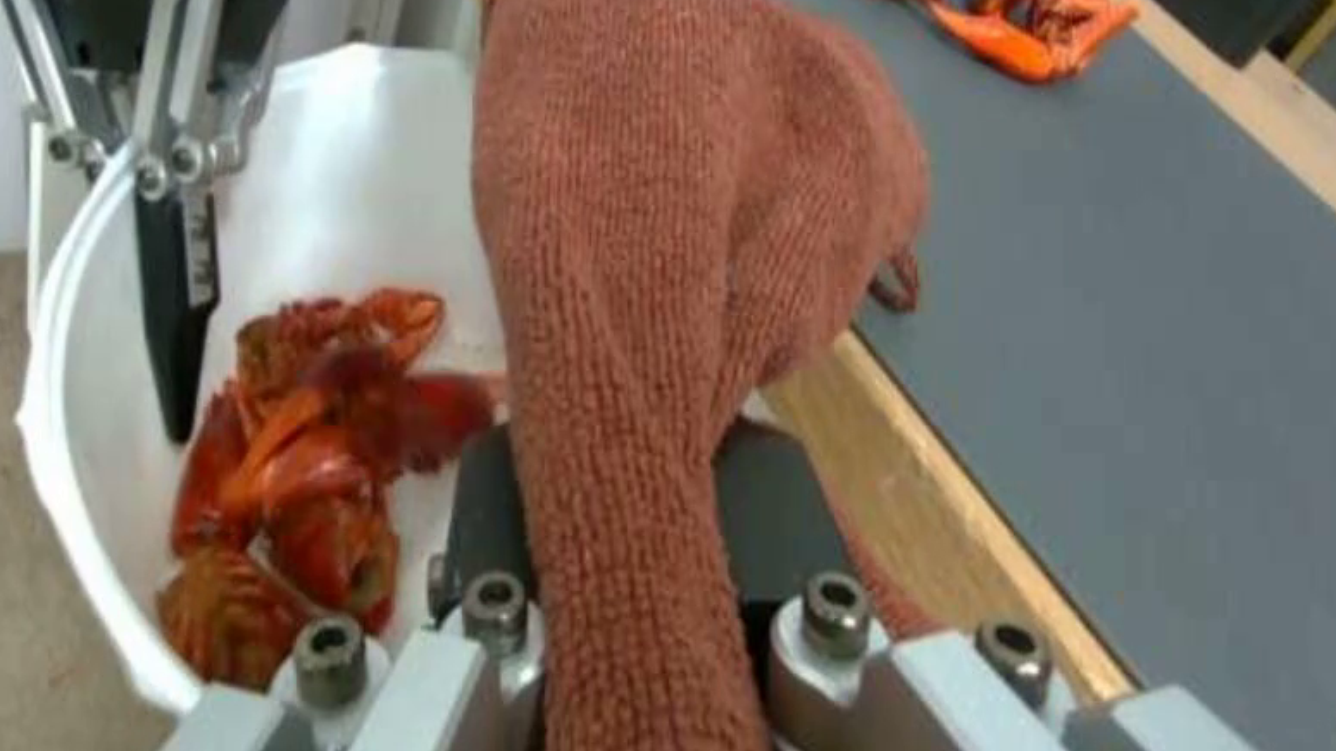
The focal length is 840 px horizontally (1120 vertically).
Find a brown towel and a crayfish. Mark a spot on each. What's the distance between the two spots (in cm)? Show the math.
Brown towel: pixel (702, 162), depth ≈ 12.2 cm
Crayfish: pixel (283, 536), depth ≈ 26.2 cm
Offset across the image ≈ 11.9 cm
Depth offset = 26.2 - 12.2 = 14.0 cm
Straight-line distance = √(offset across the image² + depth offset²) = √(11.9² + 14.0²) = 18.4 cm
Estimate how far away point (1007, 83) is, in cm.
31.4
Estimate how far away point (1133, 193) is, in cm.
29.6
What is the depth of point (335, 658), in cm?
8.9
